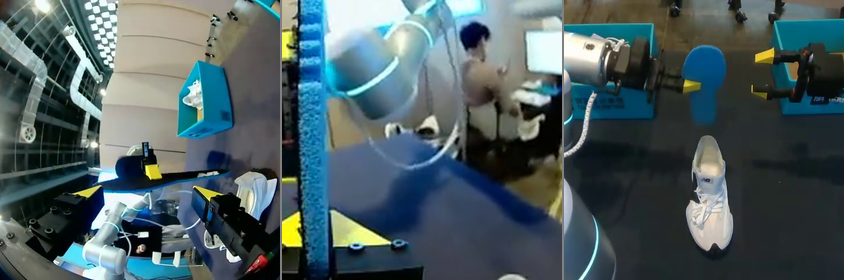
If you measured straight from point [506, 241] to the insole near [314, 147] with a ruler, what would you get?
0.54 m

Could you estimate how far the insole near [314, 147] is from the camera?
0.07 m

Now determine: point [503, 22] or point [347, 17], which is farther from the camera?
Point [503, 22]

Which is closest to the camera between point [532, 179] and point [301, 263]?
Point [301, 263]

